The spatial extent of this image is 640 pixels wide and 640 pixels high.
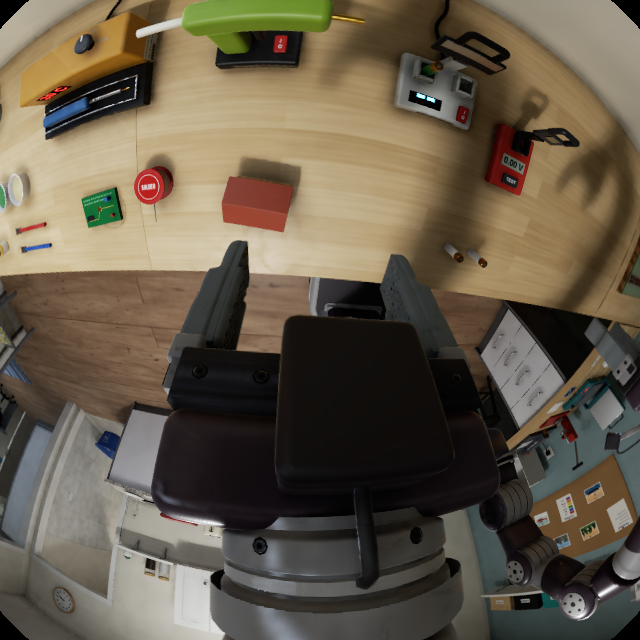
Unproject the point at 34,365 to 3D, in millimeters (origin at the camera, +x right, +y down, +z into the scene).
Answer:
(-3458, 551, 1745)

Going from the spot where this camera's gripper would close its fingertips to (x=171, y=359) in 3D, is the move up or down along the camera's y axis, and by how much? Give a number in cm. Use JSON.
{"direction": "down", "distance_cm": 4.7}

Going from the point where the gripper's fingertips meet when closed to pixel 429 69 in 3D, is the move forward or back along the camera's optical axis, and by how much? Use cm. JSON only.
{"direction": "forward", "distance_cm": 4.0}

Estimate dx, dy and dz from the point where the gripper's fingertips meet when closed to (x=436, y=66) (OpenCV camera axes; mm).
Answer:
(139, -269, 27)

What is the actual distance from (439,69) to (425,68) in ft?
0.089

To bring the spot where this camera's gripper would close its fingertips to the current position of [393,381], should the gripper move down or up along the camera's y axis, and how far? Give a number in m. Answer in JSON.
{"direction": "down", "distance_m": 0.045}

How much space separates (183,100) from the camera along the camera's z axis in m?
0.240

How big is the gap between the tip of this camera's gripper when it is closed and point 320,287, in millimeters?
951

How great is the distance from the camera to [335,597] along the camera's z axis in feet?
0.094

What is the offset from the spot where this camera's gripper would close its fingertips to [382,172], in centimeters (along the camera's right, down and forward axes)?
(9.3, -18.3, 17.9)

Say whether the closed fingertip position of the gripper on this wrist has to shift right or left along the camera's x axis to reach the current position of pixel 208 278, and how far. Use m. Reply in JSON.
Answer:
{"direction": "left", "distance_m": 0.050}

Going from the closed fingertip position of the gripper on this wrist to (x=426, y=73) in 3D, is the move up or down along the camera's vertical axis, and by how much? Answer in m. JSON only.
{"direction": "up", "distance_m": 0.284}

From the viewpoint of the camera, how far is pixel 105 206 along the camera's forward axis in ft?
1.018

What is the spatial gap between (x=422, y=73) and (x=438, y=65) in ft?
0.134

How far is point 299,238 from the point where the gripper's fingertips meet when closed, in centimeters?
26.1

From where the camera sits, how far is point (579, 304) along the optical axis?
1.683 feet

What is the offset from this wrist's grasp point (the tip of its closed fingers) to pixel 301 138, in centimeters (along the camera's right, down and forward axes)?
(-2.5, -21.7, 14.4)

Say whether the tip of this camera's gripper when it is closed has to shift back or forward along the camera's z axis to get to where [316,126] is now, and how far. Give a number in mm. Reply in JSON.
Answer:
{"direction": "forward", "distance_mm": 134}

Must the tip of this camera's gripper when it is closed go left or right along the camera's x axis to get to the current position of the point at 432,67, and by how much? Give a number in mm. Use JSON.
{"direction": "right", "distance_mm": 136}
